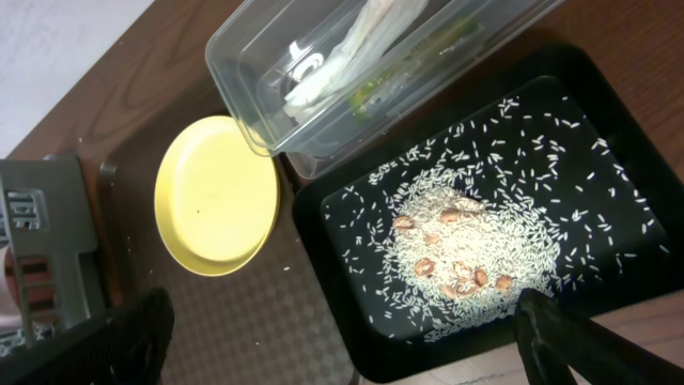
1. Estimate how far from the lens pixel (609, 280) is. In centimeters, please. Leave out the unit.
25.8
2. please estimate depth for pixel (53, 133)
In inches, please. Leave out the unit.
23.0
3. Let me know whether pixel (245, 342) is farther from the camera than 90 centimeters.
No
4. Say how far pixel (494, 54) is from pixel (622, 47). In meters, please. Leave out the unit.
0.091
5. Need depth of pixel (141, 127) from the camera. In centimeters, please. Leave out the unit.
48.7
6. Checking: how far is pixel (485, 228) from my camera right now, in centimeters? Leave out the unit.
29.5
